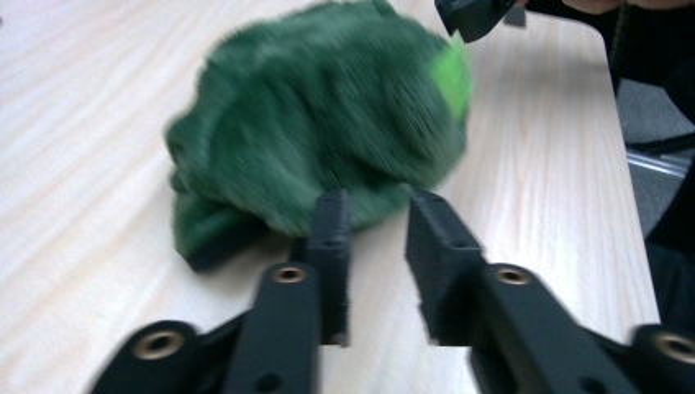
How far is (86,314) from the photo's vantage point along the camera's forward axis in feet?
0.506

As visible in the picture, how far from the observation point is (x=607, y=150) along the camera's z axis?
24.4cm

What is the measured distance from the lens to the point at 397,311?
0.164 m

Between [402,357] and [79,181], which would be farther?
[79,181]

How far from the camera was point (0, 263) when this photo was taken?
6.54 inches

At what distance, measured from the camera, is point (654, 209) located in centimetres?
95.3

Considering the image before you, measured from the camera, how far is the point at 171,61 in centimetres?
27.8

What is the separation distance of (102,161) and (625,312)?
0.956 ft

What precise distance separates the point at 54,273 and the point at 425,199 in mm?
174

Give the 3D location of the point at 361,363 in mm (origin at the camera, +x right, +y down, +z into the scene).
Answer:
(6, 70, 149)

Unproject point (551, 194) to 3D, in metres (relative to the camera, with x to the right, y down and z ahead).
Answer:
(0.124, -0.002, 0.215)

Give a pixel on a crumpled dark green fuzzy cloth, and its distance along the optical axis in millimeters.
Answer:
(312, 123), 153 millimeters

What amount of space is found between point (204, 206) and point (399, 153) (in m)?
0.092

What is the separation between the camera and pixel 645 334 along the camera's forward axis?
0.061 meters

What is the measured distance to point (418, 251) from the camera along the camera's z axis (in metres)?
0.096

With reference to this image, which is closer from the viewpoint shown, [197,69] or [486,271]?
[486,271]

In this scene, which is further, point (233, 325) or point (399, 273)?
point (399, 273)

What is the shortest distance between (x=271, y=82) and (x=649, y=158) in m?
1.329
